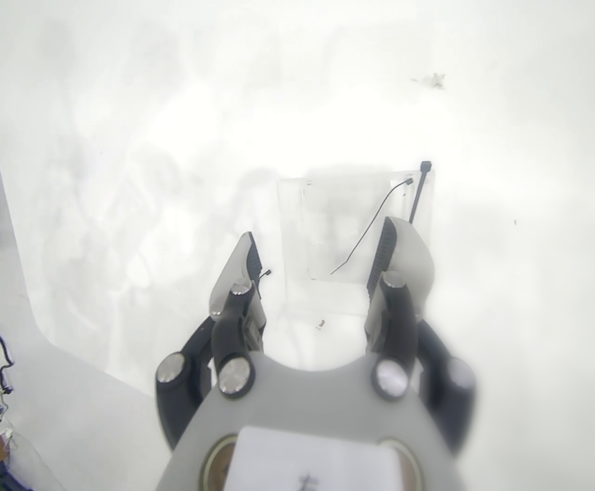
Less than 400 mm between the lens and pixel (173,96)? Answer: Yes
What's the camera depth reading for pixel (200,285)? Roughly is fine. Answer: 225 mm
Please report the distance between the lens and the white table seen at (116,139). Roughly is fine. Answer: 218 mm
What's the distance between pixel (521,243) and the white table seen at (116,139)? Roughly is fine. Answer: 371 mm
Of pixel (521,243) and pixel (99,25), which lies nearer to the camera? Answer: Pixel (521,243)
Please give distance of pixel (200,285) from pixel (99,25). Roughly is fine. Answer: 273 mm
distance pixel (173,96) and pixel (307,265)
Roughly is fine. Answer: 198 mm
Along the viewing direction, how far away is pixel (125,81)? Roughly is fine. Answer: 201 mm
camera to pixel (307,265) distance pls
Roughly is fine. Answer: 187 mm
